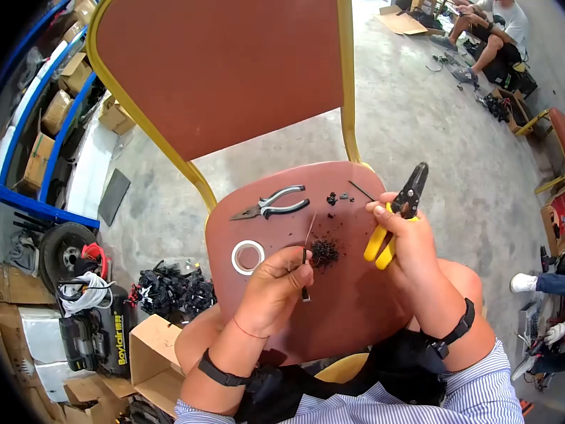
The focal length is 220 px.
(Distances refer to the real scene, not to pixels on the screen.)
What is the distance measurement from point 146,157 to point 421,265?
1.417m

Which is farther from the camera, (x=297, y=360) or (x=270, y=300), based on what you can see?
(x=297, y=360)

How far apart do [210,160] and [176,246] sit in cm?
44.0

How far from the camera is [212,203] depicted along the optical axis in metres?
0.514

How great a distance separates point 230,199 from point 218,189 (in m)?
0.536

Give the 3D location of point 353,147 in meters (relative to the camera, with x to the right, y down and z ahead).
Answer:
(0.161, -0.151, 0.469)

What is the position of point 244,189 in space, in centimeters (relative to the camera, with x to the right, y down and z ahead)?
(-7.8, -4.7, 44.2)

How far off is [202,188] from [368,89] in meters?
0.976

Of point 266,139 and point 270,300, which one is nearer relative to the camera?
point 270,300

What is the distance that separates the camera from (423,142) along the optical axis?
84.0 centimetres

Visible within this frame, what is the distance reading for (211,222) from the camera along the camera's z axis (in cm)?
44.8

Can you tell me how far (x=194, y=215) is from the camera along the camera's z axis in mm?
955

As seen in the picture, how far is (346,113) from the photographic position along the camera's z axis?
1.311 ft

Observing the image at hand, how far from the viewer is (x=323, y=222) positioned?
0.405m

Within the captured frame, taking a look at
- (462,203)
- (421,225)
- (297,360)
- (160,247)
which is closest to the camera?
(421,225)

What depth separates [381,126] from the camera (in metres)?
0.901

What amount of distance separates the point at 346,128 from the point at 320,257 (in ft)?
0.914

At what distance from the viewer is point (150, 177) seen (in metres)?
1.082

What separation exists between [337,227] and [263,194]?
157 millimetres

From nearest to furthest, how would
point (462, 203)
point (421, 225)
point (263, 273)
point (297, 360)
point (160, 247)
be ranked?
1. point (421, 225)
2. point (263, 273)
3. point (297, 360)
4. point (462, 203)
5. point (160, 247)

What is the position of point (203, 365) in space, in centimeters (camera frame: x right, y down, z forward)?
(-12.3, 22.5, 24.7)

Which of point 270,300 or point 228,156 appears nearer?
point 270,300

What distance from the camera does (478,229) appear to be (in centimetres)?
69.7
